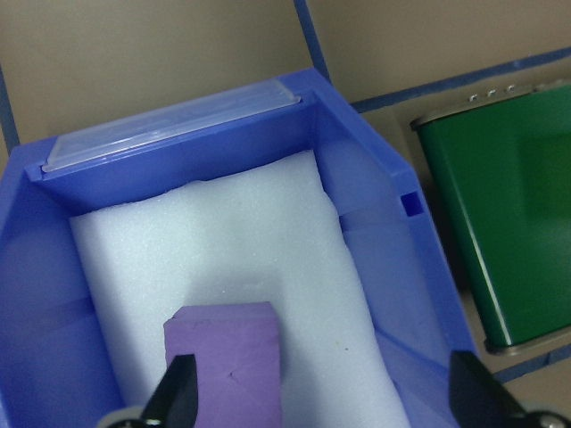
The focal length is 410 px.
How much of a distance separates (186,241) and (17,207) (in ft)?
0.32

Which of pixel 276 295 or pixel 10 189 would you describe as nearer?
pixel 10 189

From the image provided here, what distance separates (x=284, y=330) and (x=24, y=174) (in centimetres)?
18.4

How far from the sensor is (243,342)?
0.21 metres

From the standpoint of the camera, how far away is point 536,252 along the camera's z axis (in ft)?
0.85

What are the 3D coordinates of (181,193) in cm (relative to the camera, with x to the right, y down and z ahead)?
(-7.3, -1.5, 28.2)

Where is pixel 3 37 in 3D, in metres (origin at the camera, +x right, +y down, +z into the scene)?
(-0.215, -0.133, 0.308)

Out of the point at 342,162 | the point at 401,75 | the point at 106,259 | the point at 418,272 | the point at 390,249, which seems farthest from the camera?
the point at 401,75

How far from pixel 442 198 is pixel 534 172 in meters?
0.06

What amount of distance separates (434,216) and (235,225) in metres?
0.14

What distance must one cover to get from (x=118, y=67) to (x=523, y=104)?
290 mm

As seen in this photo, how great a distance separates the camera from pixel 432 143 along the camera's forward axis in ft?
0.87

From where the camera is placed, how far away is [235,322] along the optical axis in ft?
0.71

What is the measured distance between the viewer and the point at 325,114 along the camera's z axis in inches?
9.76

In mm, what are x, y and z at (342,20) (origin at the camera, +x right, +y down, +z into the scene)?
(43, -158, 336)

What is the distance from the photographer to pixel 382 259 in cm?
22.9

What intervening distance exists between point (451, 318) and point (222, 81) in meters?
0.24

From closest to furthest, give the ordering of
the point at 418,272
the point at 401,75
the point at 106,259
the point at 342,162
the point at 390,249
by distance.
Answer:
the point at 418,272 → the point at 390,249 → the point at 342,162 → the point at 106,259 → the point at 401,75

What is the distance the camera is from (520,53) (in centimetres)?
34.9

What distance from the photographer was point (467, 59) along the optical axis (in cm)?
34.4

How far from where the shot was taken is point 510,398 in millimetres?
112

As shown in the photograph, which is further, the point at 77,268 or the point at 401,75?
the point at 401,75

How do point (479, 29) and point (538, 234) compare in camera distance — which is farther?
point (479, 29)
